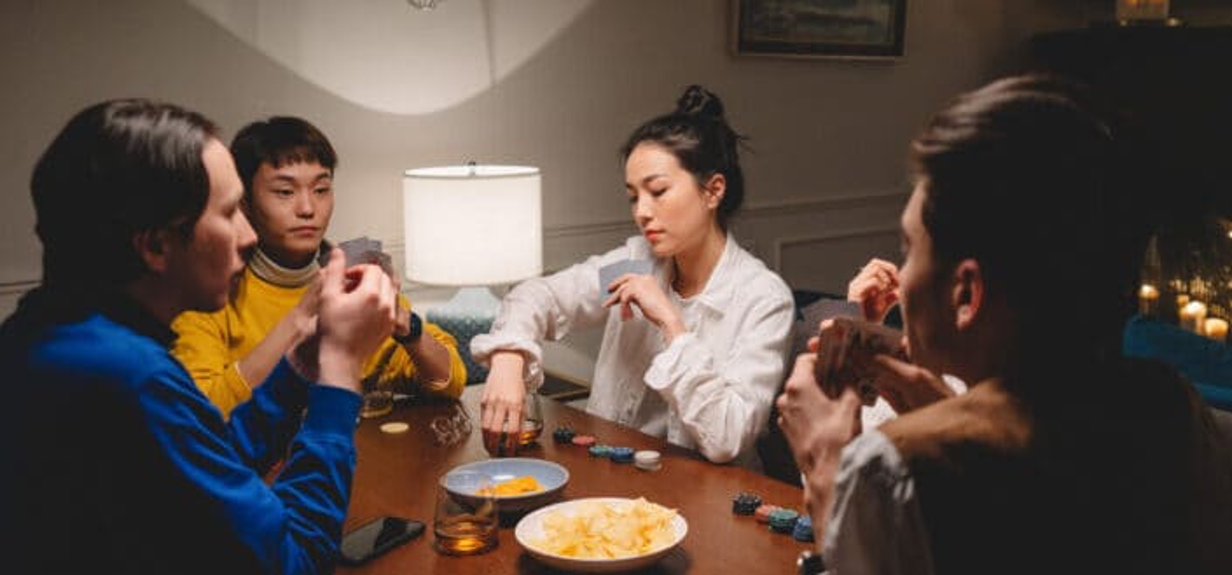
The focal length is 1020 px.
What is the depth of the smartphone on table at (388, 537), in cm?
138.3
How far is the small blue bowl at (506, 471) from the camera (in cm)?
156.0
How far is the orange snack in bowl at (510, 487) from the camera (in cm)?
149.9
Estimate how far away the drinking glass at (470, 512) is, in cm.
135.9
